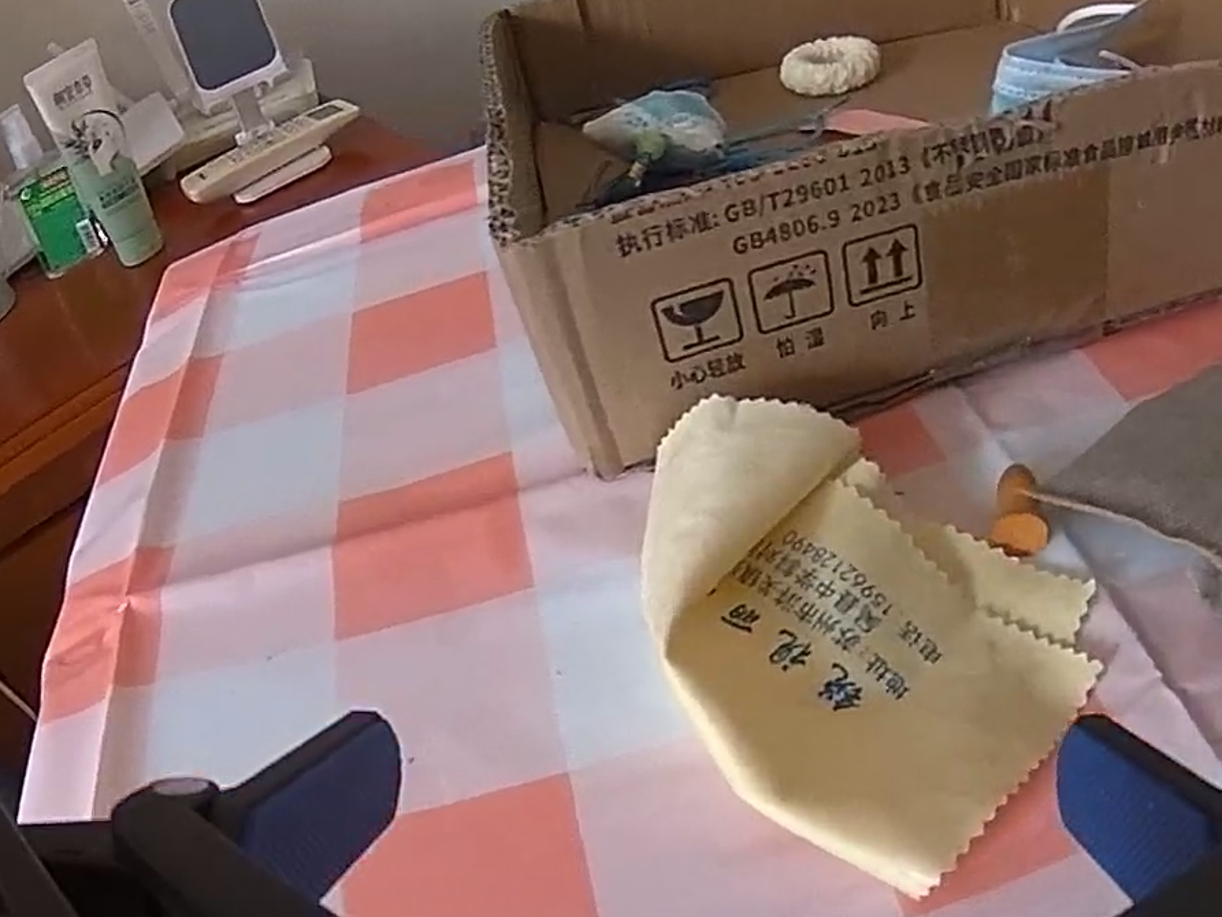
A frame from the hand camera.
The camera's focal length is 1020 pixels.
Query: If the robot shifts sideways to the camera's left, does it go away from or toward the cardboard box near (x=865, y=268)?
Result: Away from
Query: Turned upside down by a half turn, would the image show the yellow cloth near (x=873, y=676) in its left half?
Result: Yes
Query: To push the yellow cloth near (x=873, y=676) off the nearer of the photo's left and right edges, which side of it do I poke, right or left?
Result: Left
